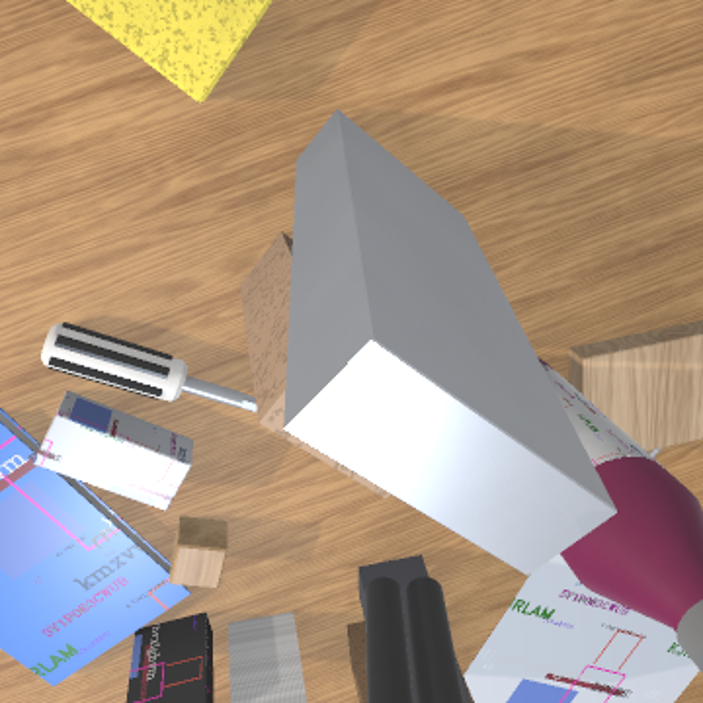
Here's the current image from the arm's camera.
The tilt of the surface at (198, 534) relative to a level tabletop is 90 degrees.
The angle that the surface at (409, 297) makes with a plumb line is 12 degrees.
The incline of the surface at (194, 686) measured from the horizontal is 90 degrees.
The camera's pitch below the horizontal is 64 degrees.
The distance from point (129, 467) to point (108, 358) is 6.5 cm.
